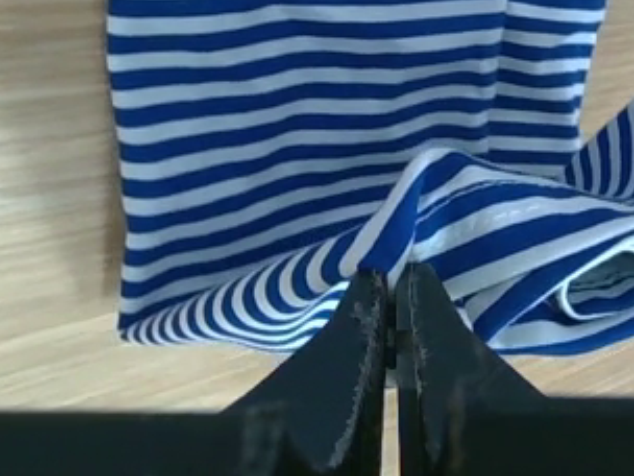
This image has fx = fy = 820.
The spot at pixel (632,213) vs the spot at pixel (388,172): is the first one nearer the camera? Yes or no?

yes

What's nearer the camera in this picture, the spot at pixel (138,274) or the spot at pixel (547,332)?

spot at pixel (547,332)

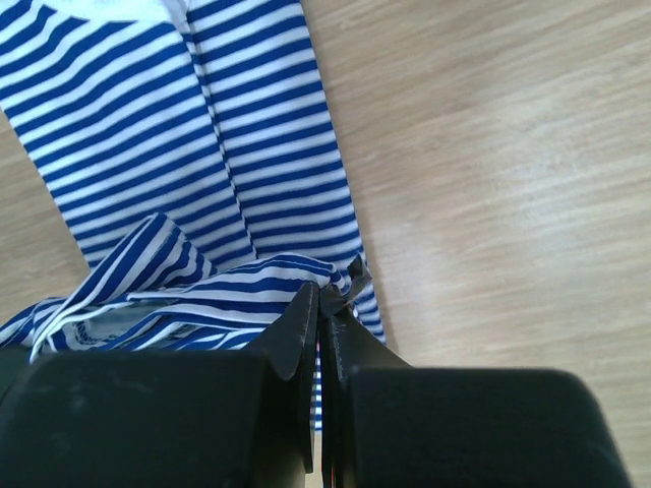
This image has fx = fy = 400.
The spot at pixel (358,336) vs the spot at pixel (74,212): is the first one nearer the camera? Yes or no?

yes

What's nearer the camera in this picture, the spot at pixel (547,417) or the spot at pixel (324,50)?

spot at pixel (547,417)

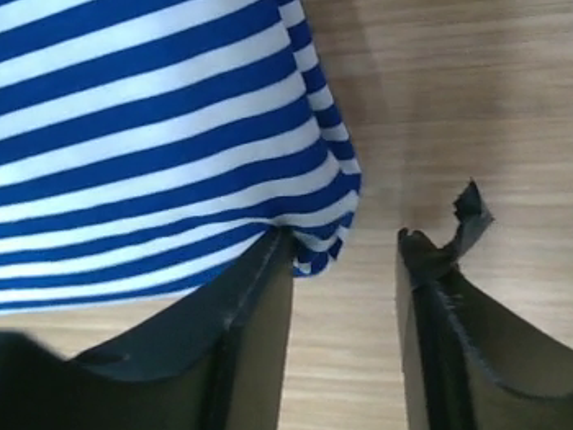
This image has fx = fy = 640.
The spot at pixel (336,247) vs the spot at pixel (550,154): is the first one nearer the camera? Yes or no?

no

